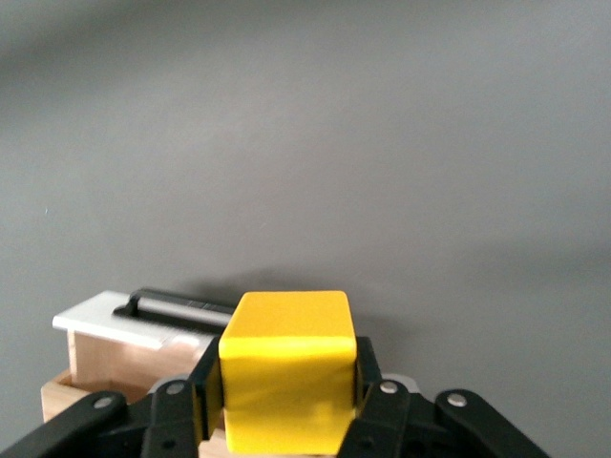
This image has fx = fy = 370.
Operator: Looking at this photo, what's the depth of the point at (378, 147), in cm? Just the number.
Robot: 46.4
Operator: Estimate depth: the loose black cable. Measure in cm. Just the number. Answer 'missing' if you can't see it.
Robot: missing
